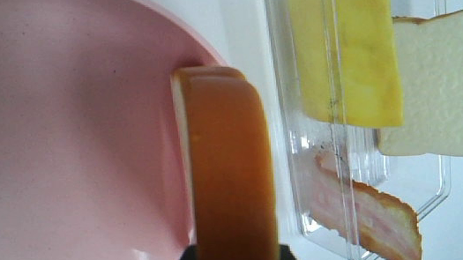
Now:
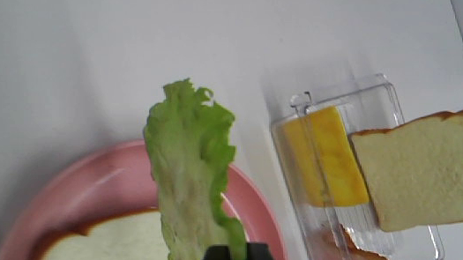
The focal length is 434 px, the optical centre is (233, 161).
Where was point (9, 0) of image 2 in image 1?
out of view
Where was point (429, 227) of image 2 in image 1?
[439, 156]
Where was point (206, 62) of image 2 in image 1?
out of view
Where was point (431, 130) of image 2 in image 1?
out of view
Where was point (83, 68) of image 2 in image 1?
out of view
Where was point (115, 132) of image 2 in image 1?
out of view
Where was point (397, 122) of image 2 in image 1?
[435, 11]
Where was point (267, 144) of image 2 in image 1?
[259, 18]
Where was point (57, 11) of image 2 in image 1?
out of view
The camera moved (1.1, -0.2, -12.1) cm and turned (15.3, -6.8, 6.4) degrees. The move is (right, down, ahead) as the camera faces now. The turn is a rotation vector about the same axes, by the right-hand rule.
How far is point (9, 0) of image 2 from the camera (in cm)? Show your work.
Match in image 1: out of view, so can't triangulate
Depth ~ 29.2 cm
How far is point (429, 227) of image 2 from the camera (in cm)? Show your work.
Match in image 1: (439, 156)
Lens distortion: small
With the camera's turn undone = (439, 156) rotated by (-15.3, 6.8, -6.4) degrees = (518, 249)
Parallax in x = 518 - 429 = 89 px
Pixels from centre = 518 - 233 = 285 px
Depth = (focal length * move right - pixels from centre * move ahead) / parallax = (434 * 1.1 - 285 * (-12.1)) / 89 = (477.4 - (-3448.5)) / 89 = 3925.9 / 89 = 44.1 cm
